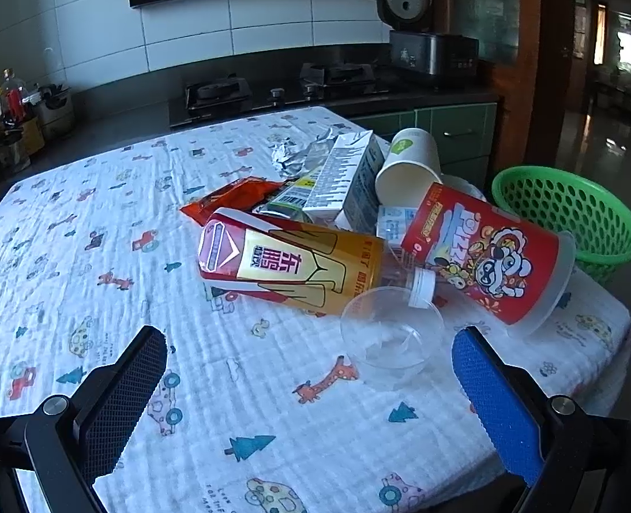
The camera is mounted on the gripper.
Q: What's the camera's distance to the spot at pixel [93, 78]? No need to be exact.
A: 99 centimeters
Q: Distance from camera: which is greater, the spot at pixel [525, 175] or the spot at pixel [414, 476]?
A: The spot at pixel [525, 175]
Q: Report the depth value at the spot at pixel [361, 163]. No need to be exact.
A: 32 centimeters
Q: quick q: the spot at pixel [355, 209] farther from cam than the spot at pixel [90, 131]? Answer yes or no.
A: No
